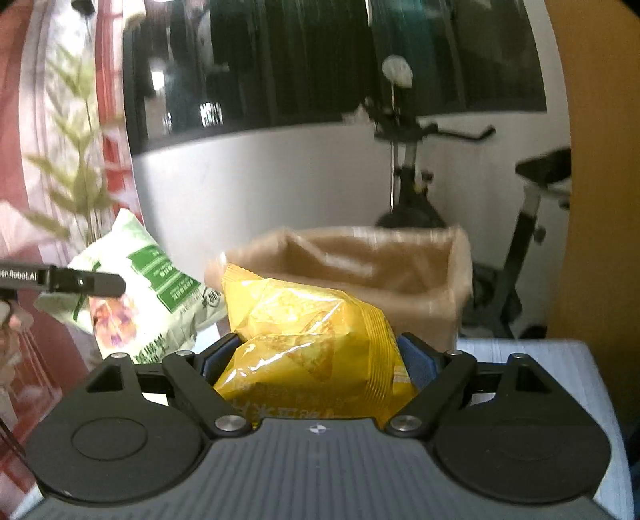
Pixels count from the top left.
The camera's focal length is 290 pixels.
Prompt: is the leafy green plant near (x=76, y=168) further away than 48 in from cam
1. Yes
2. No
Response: 2

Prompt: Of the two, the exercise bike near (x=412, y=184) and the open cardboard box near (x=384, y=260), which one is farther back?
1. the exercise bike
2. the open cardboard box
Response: 1

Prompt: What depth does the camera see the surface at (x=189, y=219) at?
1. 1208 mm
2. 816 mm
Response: 1

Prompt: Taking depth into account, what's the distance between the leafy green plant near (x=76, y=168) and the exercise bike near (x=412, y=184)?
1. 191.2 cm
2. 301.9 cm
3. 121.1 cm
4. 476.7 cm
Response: 3

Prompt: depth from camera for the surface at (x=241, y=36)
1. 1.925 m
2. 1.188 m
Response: 2

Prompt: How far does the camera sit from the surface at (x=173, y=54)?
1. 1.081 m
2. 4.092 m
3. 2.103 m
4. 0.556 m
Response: 1

